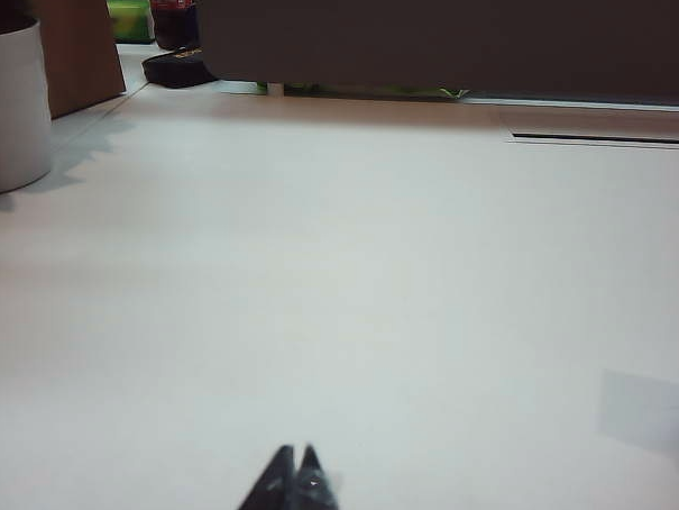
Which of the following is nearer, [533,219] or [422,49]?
[533,219]

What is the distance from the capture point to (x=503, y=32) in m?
0.680

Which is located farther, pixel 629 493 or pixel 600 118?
pixel 600 118

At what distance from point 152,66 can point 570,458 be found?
763 millimetres

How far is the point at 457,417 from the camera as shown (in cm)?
27.2

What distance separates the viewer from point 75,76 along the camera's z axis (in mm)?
653

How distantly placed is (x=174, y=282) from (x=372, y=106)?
17.96 inches

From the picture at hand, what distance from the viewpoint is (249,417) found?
0.887ft

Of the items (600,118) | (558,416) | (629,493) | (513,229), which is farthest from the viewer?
(600,118)

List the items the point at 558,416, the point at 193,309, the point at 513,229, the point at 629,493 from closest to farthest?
the point at 629,493 → the point at 558,416 → the point at 193,309 → the point at 513,229

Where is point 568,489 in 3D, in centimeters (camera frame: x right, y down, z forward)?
(10.8, 11.0, 23.8)

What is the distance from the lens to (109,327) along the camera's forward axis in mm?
329

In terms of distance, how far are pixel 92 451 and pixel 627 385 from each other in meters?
0.292

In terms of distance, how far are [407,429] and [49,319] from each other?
0.783ft

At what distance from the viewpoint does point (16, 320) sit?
0.332 metres

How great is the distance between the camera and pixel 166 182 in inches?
19.96

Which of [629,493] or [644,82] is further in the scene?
[644,82]

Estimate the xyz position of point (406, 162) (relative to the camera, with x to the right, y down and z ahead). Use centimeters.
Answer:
(7.5, -10.2, 56.3)

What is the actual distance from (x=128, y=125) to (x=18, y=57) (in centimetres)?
20.4

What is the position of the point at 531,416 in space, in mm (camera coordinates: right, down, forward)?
(104, 87, 274)

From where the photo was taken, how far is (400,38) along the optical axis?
27.30 inches

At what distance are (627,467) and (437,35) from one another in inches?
23.36

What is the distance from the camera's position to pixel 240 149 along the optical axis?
58.2 cm
